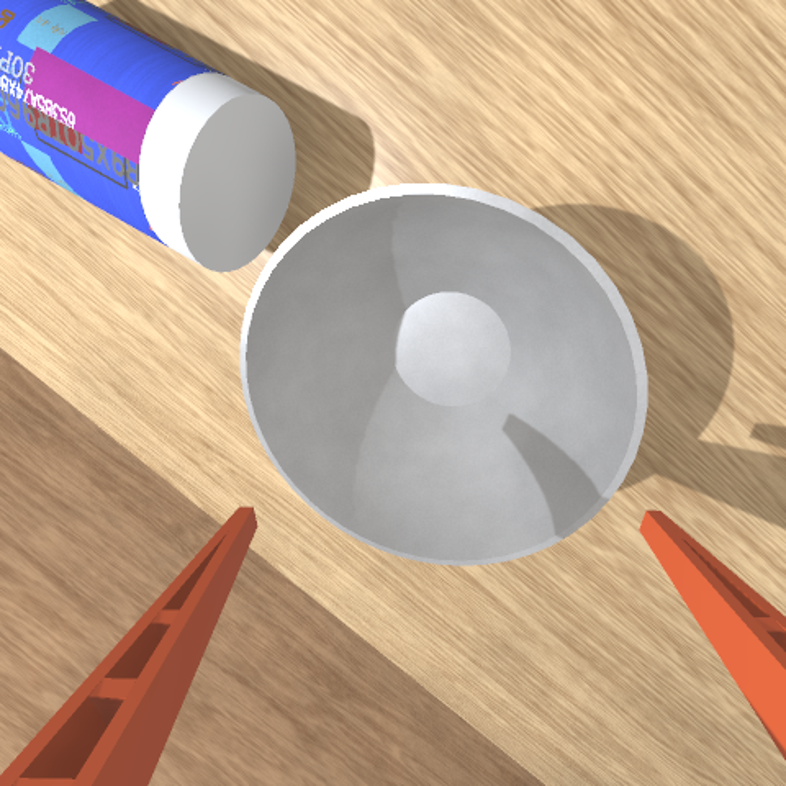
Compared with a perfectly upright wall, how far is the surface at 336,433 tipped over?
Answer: approximately 28°
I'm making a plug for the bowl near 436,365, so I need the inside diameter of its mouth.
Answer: approximately 124 millimeters
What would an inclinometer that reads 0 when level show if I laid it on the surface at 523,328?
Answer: approximately 50°
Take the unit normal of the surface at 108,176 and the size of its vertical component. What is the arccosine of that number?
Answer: approximately 16°
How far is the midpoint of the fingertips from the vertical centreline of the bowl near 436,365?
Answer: approximately 20 millimeters
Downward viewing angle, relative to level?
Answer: approximately 61°
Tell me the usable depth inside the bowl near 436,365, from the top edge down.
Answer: approximately 63 millimeters
